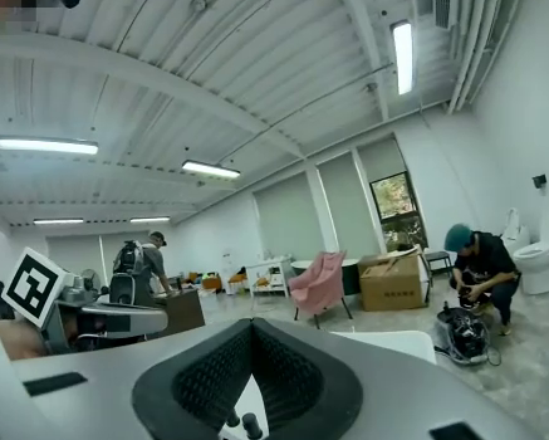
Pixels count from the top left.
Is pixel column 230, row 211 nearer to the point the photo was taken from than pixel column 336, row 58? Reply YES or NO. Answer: NO
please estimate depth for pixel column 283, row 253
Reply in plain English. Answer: Pixel column 283, row 253 sits about 4.48m away.
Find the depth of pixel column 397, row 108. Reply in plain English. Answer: I'd estimate 2.75m.
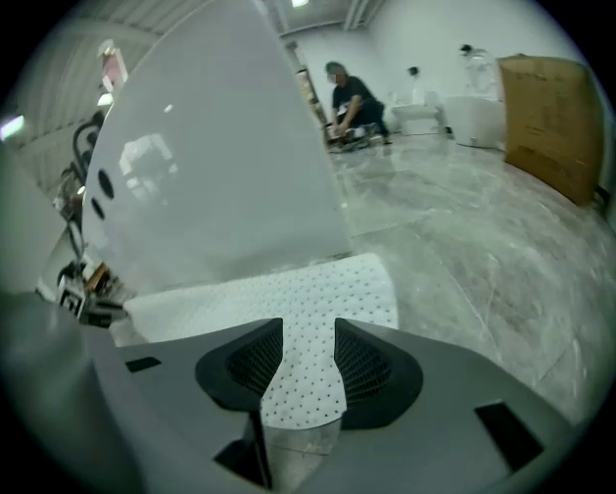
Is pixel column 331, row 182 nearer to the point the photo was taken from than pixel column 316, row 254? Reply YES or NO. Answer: YES
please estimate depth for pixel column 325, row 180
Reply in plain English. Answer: Pixel column 325, row 180 sits about 0.24m away.
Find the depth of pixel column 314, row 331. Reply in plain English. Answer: I'd estimate 0.17m.
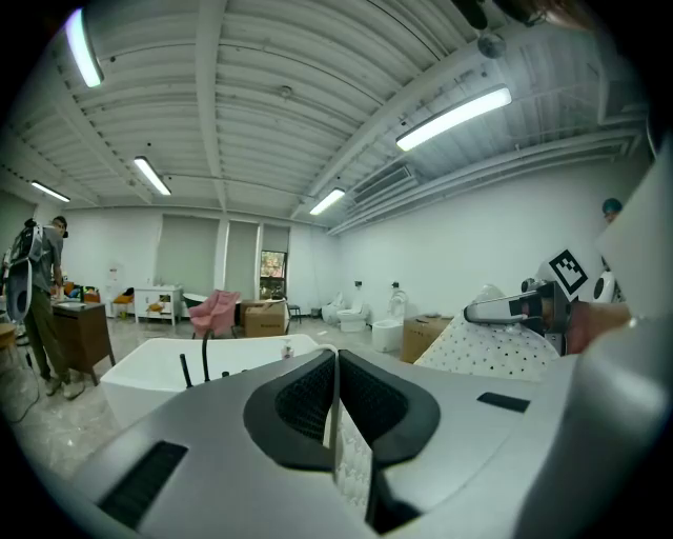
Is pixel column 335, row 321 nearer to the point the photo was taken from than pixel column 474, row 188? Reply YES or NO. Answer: NO
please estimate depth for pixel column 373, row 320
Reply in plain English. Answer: Pixel column 373, row 320 sits about 3.49m away.
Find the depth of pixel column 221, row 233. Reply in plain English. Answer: I'd estimate 3.48m.
